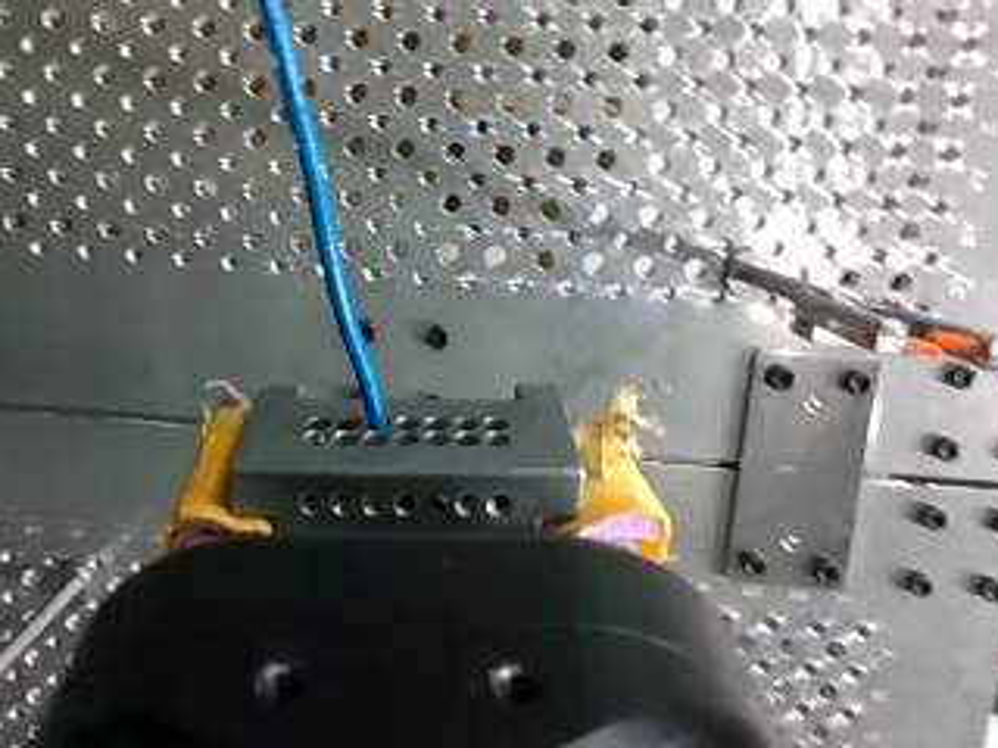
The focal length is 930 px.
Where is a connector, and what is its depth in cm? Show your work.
Location: (397, 487)
Opposite edges: (235, 462), (578, 457)
Apparent size = √((578 − 235)² + (462 − 457)²) = 343 px
True size ≈ 4.3 cm
Depth = focal length × true size ÷ apparent size = 930 × 4.3 ÷ 343 = 11.7 cm
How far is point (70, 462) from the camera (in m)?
0.414
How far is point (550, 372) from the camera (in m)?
0.391
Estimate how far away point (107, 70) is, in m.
0.375
